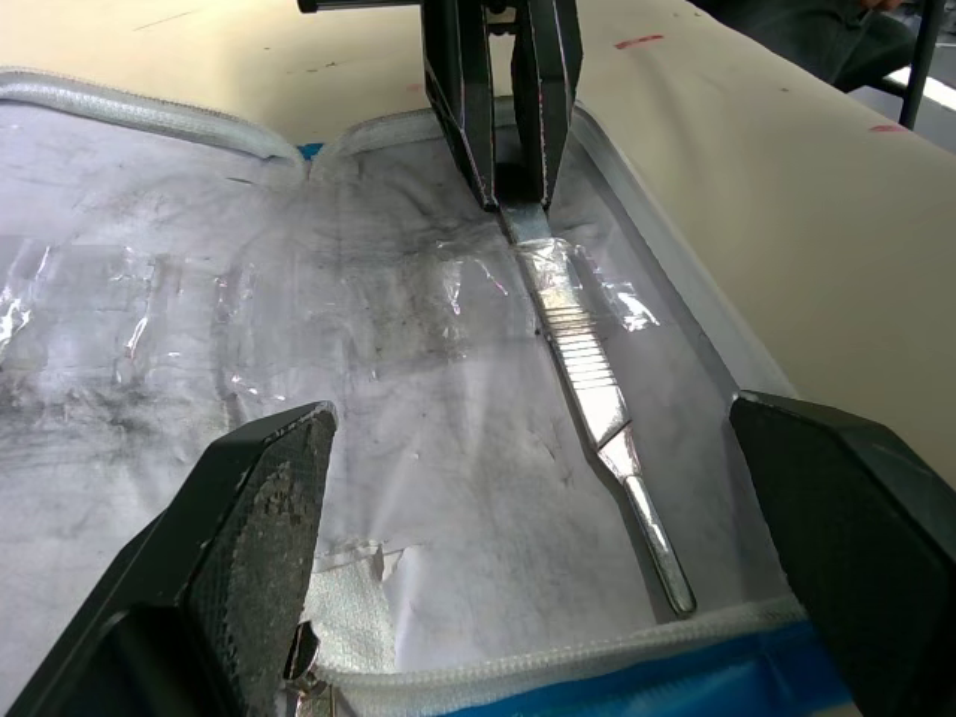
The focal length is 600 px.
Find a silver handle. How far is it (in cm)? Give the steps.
Position in the image: (672, 575)
Endpoints: (629, 476), (688, 615)
Size in the image = √((688 − 629)² + (615 − 476)²) = 151 px
Physical size ≈ 2.2 cm
Depth = focal length × physical size ÷ size in the image = 600 × 2.2 ÷ 151 = 8.7 cm
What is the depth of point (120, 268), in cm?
12.8
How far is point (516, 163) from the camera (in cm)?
15.6
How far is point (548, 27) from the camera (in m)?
0.146
